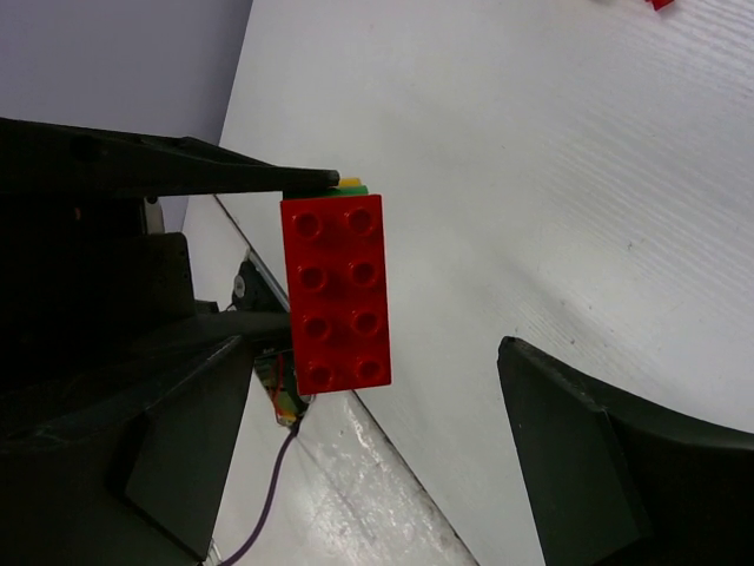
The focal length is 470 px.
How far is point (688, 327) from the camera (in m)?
0.245
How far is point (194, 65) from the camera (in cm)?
59.3
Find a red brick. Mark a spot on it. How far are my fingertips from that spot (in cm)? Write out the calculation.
Where the fingertips would meet: at (373, 346), depth ≈ 14.9 cm
Red brick: at (336, 296), depth ≈ 14.8 cm
Forward = object depth − fingertip depth = 14.8 − 14.9 = -0.1 cm
Right of the fingertips ≈ -1.2 cm
Down from the fingertips ≈ -1.6 cm
Distance = √(forward² + right² + down²) = √((-0.1)² + (-1.2)² + (-1.6)²) = 2.0 cm
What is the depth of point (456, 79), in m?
0.340
